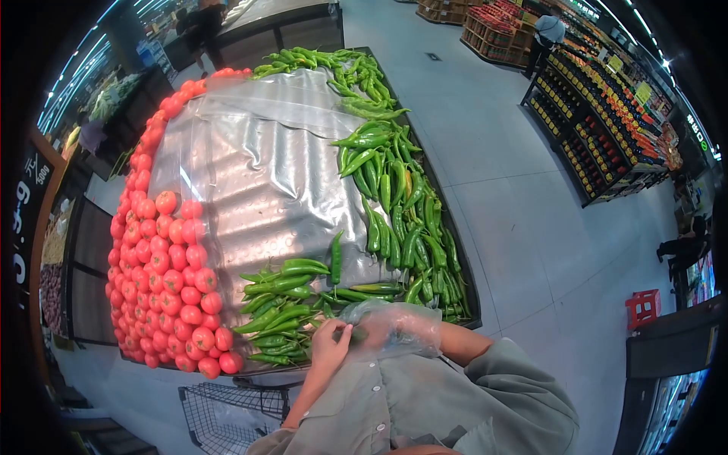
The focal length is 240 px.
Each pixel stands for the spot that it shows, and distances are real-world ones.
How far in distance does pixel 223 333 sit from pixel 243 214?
0.333 m

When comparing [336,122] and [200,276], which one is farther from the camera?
[336,122]

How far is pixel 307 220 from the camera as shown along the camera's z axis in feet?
1.895

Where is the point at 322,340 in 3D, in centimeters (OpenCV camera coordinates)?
(-10.9, 22.1, 45.9)

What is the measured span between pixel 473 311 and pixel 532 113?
301.9 centimetres

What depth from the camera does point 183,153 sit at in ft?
1.622

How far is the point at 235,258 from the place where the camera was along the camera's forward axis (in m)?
0.562

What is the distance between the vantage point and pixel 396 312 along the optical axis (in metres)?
0.447

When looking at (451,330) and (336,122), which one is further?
(336,122)

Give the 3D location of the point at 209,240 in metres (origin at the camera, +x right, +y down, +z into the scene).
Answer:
(-0.454, 0.008, 0.534)

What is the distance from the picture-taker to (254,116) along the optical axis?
588 millimetres

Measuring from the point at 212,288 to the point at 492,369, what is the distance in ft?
2.198

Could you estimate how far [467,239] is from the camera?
174.4cm

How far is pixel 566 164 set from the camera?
1.893 meters

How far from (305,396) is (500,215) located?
6.119 ft

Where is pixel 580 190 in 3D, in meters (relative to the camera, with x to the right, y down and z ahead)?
(2.295, -0.511, 1.775)

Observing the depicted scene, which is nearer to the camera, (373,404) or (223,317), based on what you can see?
(373,404)

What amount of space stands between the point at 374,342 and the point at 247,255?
15.57 inches

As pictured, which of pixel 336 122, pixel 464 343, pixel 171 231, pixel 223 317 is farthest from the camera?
pixel 336 122

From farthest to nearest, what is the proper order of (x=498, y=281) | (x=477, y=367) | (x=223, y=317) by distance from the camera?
1. (x=498, y=281)
2. (x=223, y=317)
3. (x=477, y=367)

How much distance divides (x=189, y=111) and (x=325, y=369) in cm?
80.6

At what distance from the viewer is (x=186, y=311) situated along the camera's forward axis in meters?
0.458

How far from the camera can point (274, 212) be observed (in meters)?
0.562
